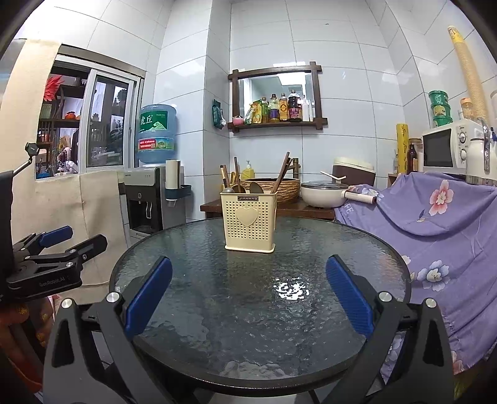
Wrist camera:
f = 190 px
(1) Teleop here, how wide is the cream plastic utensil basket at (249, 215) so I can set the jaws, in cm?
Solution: About 13.5 cm
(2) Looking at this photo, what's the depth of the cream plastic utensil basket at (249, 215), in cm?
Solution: About 48.1 cm
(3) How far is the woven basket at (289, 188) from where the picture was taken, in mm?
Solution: About 1083 mm
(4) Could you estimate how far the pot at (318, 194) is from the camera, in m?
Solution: About 0.958 m
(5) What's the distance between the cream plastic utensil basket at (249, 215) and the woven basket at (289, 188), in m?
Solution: About 0.654 m
